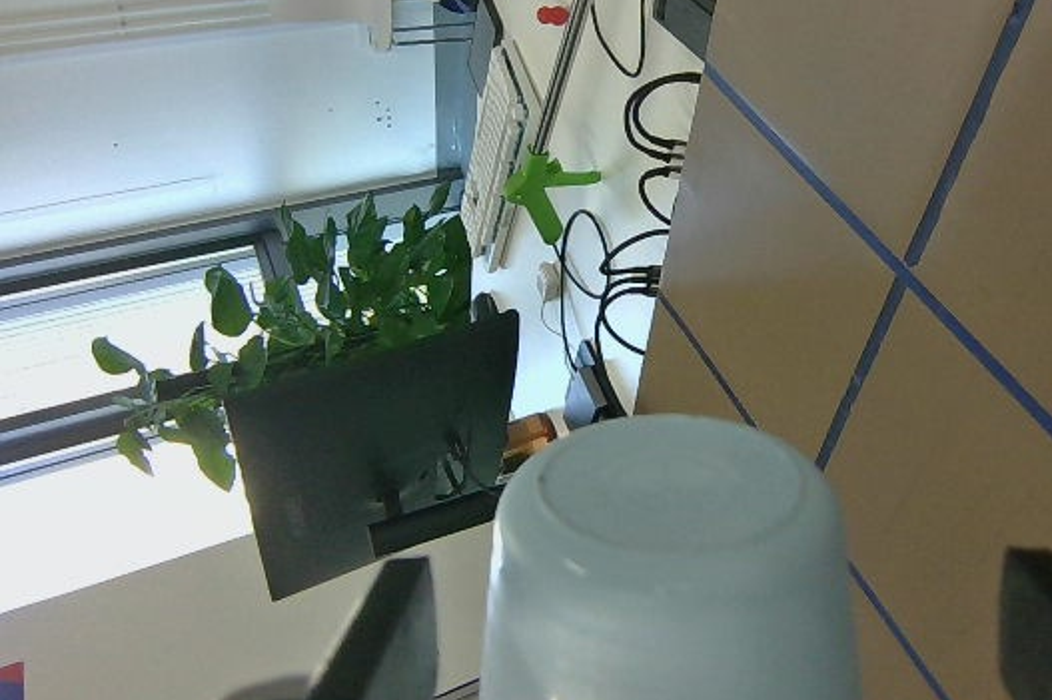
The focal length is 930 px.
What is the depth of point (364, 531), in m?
1.18
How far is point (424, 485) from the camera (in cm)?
117.2
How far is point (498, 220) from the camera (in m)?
1.42
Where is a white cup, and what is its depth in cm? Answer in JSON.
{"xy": [667, 583], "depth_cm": 13.2}
